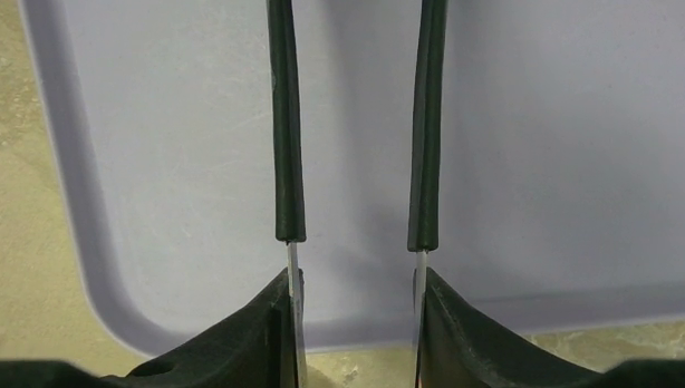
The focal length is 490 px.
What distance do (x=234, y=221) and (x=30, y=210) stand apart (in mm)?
86

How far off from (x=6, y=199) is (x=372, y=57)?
158 millimetres

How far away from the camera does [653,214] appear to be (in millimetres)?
172

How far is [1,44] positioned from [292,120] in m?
0.144

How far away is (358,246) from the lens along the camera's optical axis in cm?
18.6

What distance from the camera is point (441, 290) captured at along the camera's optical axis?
0.116 metres

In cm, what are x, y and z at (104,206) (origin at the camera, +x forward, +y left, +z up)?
(19.5, 9.4, -0.5)

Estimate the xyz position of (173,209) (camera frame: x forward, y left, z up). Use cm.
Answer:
(19.2, 6.6, -0.6)

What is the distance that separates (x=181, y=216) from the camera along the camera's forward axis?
192mm

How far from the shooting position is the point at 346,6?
6.93 inches

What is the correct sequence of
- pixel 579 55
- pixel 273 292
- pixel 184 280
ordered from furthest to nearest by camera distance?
pixel 184 280, pixel 579 55, pixel 273 292

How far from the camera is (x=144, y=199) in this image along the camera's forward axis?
193 millimetres

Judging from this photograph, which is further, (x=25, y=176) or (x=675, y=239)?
(x=25, y=176)

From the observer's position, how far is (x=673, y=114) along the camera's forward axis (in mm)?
168

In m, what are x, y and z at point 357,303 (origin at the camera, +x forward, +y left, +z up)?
(0.187, -0.006, -0.043)

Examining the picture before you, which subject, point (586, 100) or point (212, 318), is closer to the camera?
point (586, 100)

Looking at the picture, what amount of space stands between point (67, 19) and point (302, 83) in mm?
91

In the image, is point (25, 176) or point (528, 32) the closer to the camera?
point (528, 32)

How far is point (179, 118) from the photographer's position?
18.8 centimetres

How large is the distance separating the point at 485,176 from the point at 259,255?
3.60 inches

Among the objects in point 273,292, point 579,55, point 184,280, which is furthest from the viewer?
point 184,280

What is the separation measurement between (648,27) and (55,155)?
0.727 feet

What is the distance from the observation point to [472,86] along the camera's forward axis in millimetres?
174
